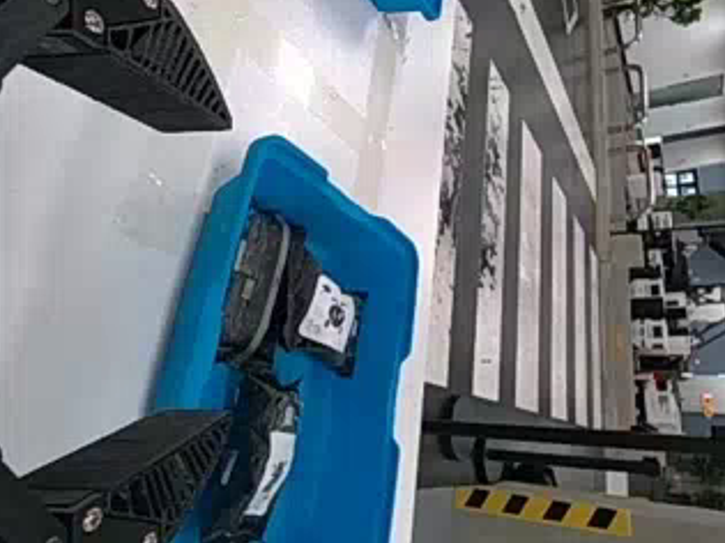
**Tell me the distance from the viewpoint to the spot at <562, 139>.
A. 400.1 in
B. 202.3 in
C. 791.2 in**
B

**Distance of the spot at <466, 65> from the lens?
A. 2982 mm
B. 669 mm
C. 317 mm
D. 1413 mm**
A

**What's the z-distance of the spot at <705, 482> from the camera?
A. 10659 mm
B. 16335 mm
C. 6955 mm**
A

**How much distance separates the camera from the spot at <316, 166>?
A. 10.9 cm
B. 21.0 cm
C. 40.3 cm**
C

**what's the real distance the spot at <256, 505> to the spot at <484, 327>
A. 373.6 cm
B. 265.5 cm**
B

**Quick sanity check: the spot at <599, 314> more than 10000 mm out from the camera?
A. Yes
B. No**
B

